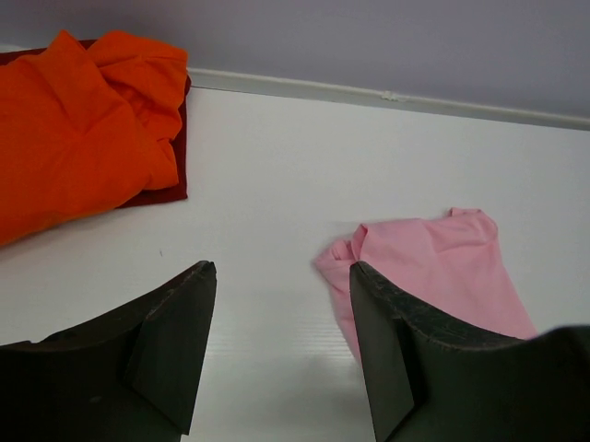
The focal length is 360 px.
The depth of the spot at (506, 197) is 533 mm.
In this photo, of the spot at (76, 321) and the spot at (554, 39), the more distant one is the spot at (554, 39).
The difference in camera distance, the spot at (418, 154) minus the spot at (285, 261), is 102 mm.
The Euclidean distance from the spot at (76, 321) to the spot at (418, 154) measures 480 mm.
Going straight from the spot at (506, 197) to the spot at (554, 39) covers 220 mm.
